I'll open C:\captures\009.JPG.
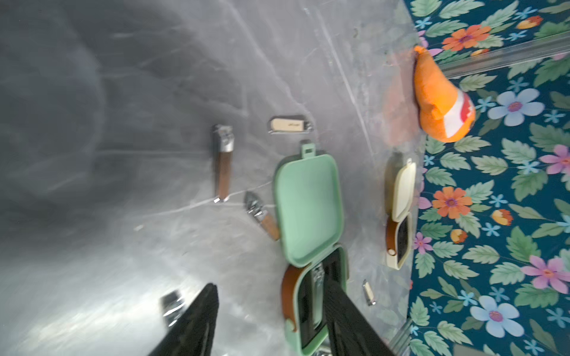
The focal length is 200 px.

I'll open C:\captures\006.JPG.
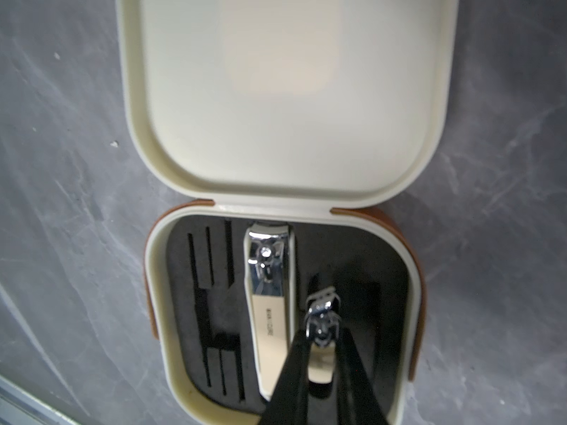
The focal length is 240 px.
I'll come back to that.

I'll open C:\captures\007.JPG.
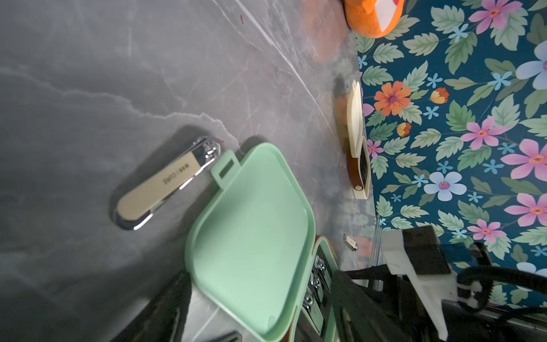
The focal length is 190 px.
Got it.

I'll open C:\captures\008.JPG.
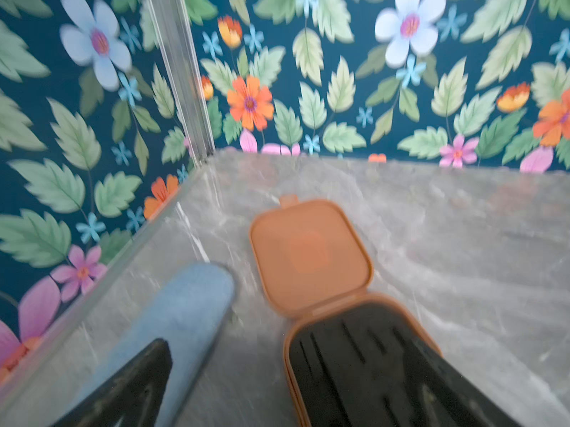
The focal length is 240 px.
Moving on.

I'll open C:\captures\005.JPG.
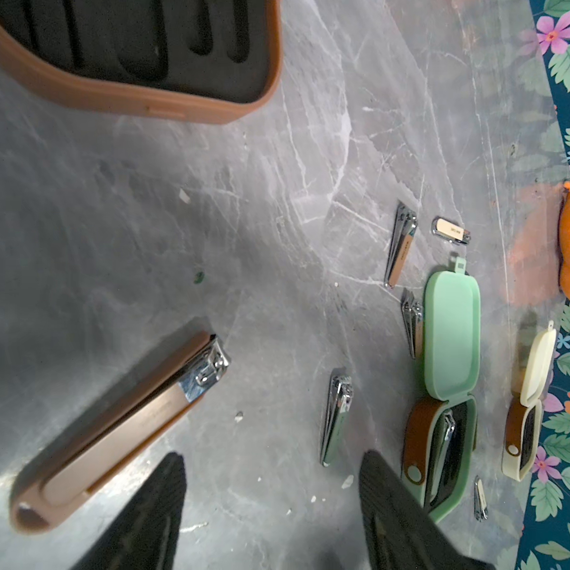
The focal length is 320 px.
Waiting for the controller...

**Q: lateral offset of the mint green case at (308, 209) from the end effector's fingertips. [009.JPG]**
My estimate is 4.0 cm right.

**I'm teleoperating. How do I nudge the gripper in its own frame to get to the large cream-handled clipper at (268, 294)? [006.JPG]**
I'd say 1.7 cm left, 1.8 cm up and 0.7 cm forward.

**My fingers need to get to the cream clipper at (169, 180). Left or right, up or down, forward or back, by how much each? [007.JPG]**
Should be 4.5 cm left, 4.4 cm up and 1.6 cm forward.

